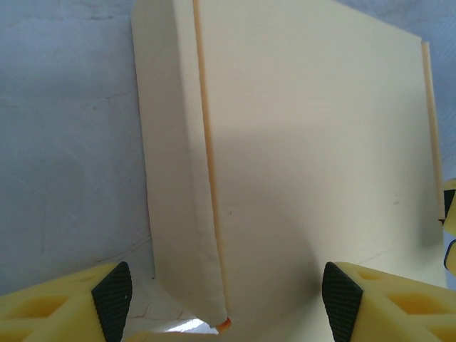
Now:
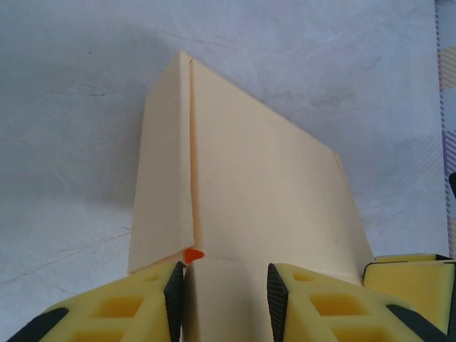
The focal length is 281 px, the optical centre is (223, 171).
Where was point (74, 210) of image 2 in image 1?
[102, 200]
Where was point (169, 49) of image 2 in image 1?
out of view
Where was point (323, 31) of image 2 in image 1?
out of view
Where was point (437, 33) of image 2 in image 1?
out of view
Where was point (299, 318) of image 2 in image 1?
on the gripper
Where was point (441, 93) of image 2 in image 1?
out of view
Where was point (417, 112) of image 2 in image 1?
out of view
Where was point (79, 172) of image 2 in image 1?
[98, 141]
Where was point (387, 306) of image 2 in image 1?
on the gripper
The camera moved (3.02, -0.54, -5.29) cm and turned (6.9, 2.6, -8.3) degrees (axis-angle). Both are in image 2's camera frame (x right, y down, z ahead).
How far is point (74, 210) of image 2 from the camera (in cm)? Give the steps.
Same point in image 1: (102, 200)
Lens distortion: small
Corrected for the turn = (102, 200) rotated by (-6.9, -2.6, 8.3) degrees = (79, 216)
Parallax in y = 216 − 210 = 6 px, too small to triangulate
Depth by eye ≈ 14.5 cm
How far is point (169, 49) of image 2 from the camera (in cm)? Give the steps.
Same point in image 1: out of view, so can't triangulate
Depth by eye ≈ 18.4 cm
